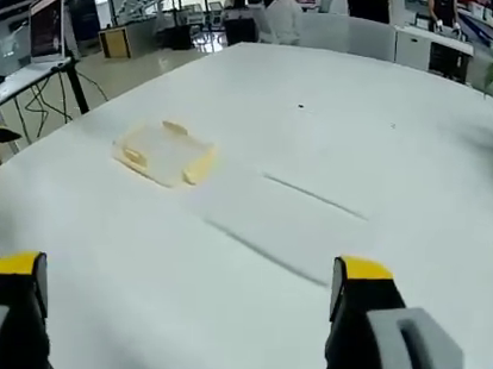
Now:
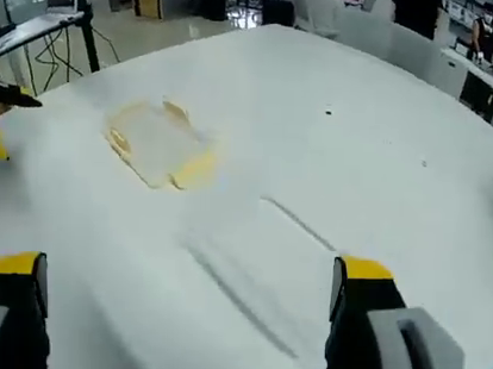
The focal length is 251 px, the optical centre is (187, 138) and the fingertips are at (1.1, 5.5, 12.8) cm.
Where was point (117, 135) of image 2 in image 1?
[131, 152]
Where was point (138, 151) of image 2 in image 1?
[151, 163]
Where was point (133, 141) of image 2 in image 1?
[144, 156]
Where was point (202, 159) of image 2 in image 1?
[205, 159]
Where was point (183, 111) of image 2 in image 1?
[182, 126]
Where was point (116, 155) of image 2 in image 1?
[129, 170]
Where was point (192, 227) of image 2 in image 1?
[209, 209]
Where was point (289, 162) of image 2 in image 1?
[280, 149]
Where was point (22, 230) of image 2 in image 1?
[50, 241]
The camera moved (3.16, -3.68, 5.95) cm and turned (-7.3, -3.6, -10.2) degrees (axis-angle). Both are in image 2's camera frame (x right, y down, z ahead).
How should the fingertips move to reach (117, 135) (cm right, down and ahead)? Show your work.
Match in image 1: (131, 152)
Lens distortion: small
Without the rotation = (131, 152) rotated by (7.3, 3.6, 10.2) degrees = (148, 111)
Disparity in x = 148 − 117 = 31 px
Pixels from centre = 148 − 187 = -39 px
Depth = (focal length × move right − pixels from centre × move ahead) / disparity = (251 × 3.16 − (-39) × 5.95) / 31 = (793.16 − (-232.05)) / 31 = 1025.21 / 31 = 33.1 cm
Right of the camera ≈ -9.6 cm
Down from the camera ≈ -0.5 cm
From the fingertips = (right, down, depth) − fingertips = (-9.6, -0.5, 33.1) − (1.1, 5.5, 12.8) = (-10.7, -6.0, 20.3) cm
Between the fingers? no
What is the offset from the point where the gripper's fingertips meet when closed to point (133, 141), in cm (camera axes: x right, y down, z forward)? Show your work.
Match in image 1: (144, 156)
Lens distortion: small
Without the rotation = (144, 156) rotated by (7.3, 3.6, 10.2) degrees = (160, 118)
Disparity in x = 160 − 133 = 27 px
Pixels from centre = 160 − 187 = -27 px
Depth = (focal length × move right − pixels from centre × move ahead) / disparity = (251 × 3.16 − (-27) × 5.95) / 27 = (793.16 − (-160.65)) / 27 = 953.81 / 27 = 35.3 cm
Right of the camera ≈ -7.7 cm
Down from the camera ≈ 0.3 cm
From the fingertips = (right, down, depth) − fingertips = (-7.7, 0.3, 35.3) − (1.1, 5.5, 12.8) = (-8.8, -5.2, 22.5) cm
Between the fingers? no
